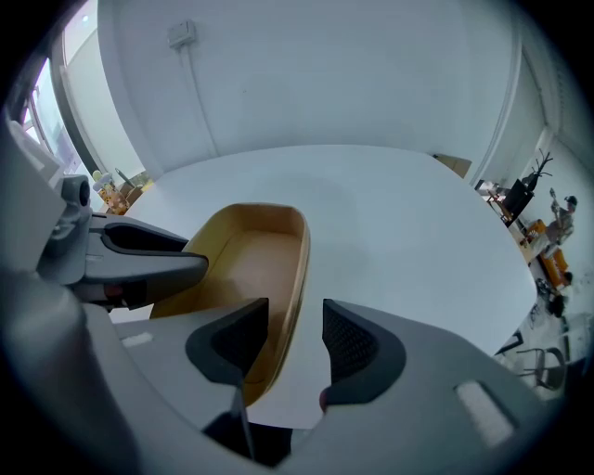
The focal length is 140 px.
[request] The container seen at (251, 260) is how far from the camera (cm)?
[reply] Around 13.6 centimeters.
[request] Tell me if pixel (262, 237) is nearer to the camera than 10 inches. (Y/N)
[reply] Y.
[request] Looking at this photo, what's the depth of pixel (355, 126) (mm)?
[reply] Around 437 millimeters.
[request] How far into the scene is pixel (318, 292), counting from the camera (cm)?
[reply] Around 15.3 centimeters.
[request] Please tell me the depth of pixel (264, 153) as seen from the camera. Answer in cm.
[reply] Around 41.2 centimeters.
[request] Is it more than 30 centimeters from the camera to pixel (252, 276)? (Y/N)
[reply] N.
